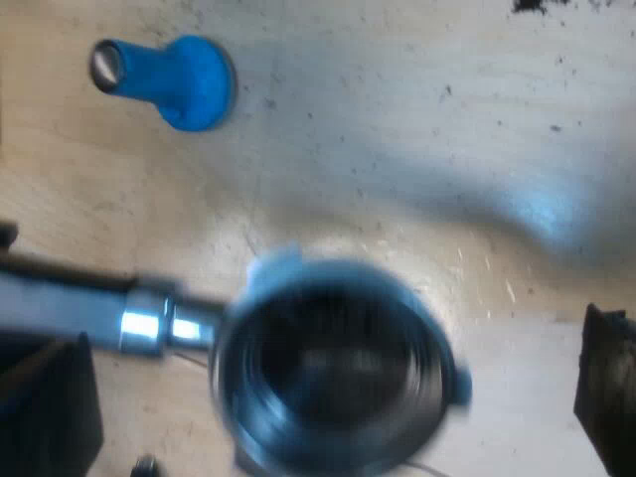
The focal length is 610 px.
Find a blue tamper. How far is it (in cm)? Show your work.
Location: (184, 79)
Endpoints: (94, 83), (237, 83)
Span in pixels = 237 - 94 = 143 px
Actual span ≈ 7.9 cm
Distance from the camera = focal length * actual span / span in pixels = 610 * 7.9 / 143 = 33.7 cm
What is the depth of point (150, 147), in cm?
37.0
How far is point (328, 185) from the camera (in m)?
0.32
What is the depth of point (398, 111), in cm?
30.5
